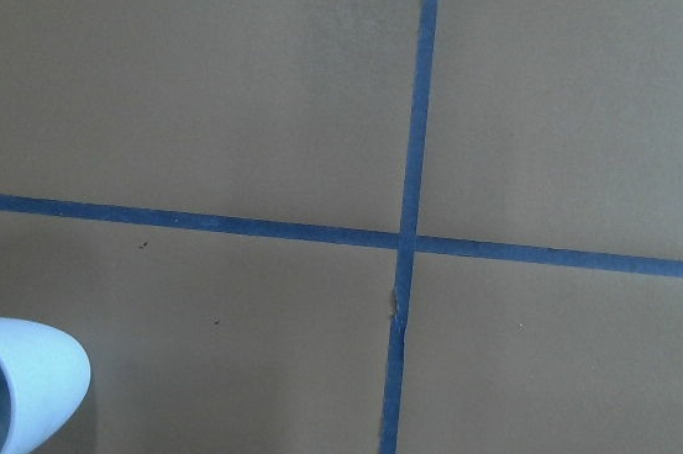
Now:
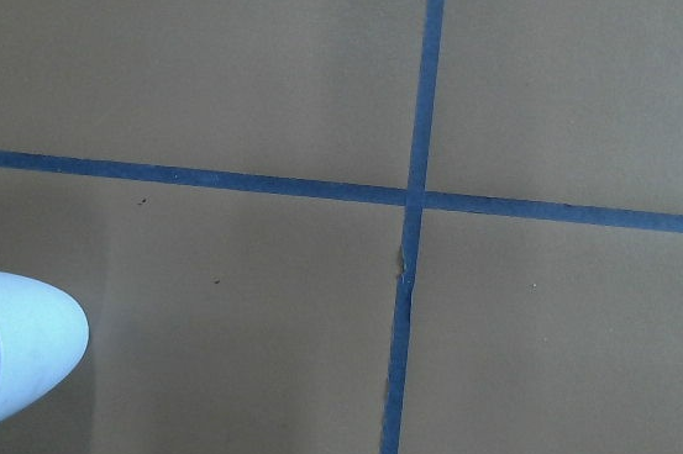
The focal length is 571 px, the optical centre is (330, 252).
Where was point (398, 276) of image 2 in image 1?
[391, 317]
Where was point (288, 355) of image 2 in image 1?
[286, 394]
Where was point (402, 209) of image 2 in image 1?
[394, 252]
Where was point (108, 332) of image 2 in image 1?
[109, 373]
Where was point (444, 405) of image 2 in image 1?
[436, 441]
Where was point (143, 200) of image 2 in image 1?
[145, 244]
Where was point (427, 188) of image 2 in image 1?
[419, 232]
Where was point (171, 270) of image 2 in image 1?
[171, 312]
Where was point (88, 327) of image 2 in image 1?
[90, 368]
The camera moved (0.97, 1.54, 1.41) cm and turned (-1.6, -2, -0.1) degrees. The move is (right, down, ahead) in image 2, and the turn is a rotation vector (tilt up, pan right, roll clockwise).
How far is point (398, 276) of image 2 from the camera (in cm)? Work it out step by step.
Same point in image 1: (391, 317)
Lens distortion: small
Corrected for the turn = (391, 317) rotated by (1.6, 2, 0.1) degrees = (411, 301)
Parallax in y = 301 - 276 = 25 px
Pixels from centre = 301 - 252 = 49 px
Depth = (focal length · move down - pixels from centre · move ahead) / parallax = (571 · 1.54 - 49 · 1.41) / 25 = (879.34 - 69.09) / 25 = 810.25 / 25 = 32.4 cm
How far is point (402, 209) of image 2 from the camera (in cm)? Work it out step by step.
Same point in image 1: (394, 252)
Lens distortion: small
Corrected for the turn = (394, 252) rotated by (1.6, 2, 0.1) degrees = (414, 236)
Parallax in y = 236 - 209 = 27 px
Pixels from centre = 236 - 252 = -16 px
Depth = (focal length · move down - pixels from centre · move ahead) / parallax = (571 · 1.54 - (-16) · 1.41) / 27 = (879.34 - (-22.56)) / 27 = 901.9 / 27 = 33.4 cm
